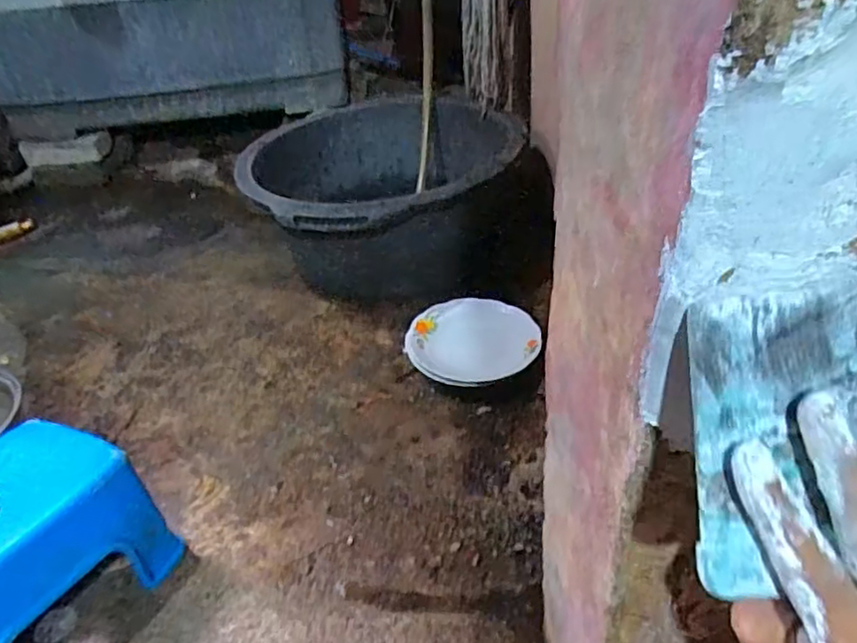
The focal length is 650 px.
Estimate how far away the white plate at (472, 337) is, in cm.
105.9
